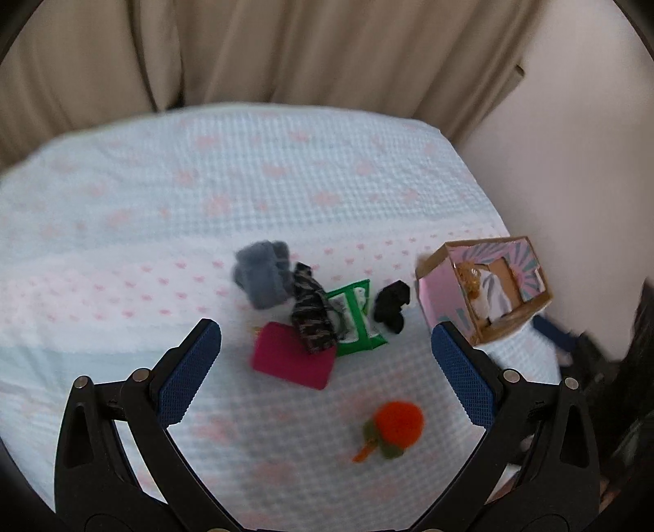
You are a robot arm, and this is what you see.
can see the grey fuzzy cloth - yes
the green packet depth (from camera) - 0.334 m
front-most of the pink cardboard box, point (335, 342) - point (335, 342)
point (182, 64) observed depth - 0.381 m
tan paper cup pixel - tan paper cup not found
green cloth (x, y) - no green cloth in this image
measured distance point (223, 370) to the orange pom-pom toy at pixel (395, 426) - 0.247 m
